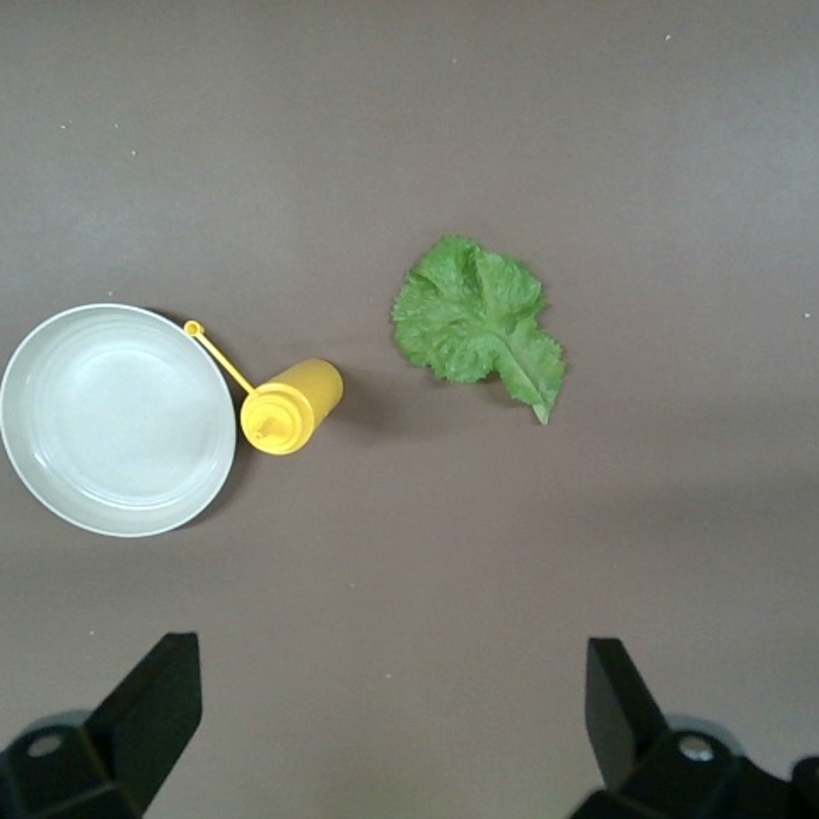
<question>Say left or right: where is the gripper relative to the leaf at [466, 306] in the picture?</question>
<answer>left</answer>
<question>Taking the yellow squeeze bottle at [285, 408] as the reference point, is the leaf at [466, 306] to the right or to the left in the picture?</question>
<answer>right</answer>
